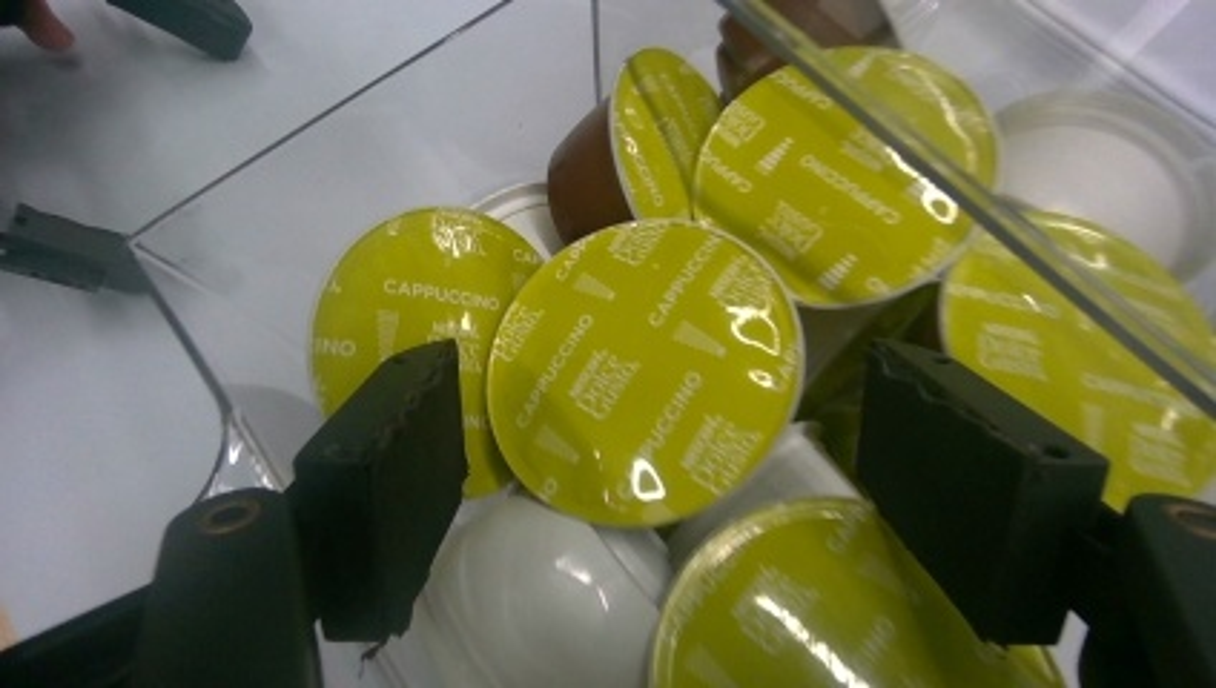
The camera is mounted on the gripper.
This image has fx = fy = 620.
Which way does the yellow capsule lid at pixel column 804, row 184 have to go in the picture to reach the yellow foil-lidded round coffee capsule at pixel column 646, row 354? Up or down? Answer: down
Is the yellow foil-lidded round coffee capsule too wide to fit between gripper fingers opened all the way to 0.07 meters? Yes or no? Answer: No.
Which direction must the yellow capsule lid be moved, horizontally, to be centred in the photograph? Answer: left
